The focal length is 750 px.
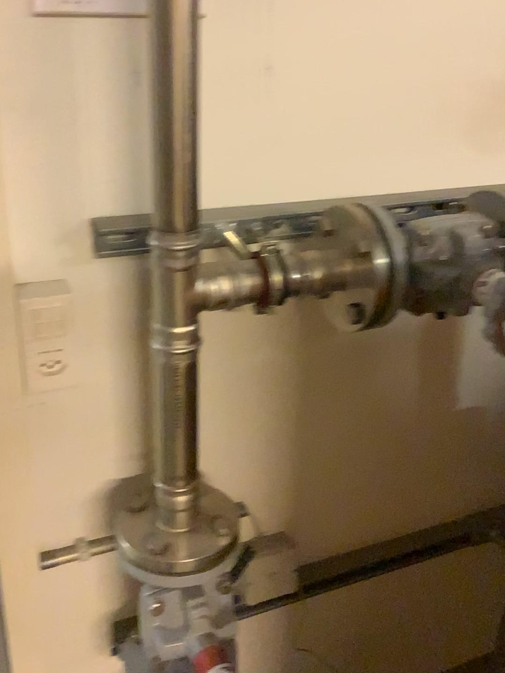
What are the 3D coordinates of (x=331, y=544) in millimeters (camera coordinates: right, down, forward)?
(149, 389, 1427)

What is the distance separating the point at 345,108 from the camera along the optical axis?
1.07m

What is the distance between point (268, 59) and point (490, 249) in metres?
0.38

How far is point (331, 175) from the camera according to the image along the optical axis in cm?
110

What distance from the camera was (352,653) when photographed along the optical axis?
1.60 m

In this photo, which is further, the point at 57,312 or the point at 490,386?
the point at 490,386

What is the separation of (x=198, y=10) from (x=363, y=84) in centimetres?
38

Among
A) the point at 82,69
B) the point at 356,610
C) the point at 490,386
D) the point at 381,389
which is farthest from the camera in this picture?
the point at 356,610

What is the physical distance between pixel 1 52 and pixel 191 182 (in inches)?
11.2

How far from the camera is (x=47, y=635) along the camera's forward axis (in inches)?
47.4

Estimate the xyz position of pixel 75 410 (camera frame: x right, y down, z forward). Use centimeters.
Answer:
(-25, 11, 108)

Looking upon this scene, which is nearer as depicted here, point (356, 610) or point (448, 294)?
point (448, 294)

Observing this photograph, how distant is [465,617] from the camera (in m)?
1.74

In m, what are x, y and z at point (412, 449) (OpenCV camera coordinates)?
(0.30, 0.21, 1.42)

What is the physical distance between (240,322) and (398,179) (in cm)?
33

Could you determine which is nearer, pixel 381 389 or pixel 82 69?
pixel 82 69

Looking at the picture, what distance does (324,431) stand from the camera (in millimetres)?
1307

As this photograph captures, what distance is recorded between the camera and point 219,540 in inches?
38.2

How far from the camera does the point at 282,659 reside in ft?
4.89

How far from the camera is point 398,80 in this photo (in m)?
1.08

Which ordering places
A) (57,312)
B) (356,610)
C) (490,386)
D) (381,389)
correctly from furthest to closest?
(356,610)
(490,386)
(381,389)
(57,312)

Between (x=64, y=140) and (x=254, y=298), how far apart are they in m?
0.31

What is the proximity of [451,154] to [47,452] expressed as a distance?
30.2 inches
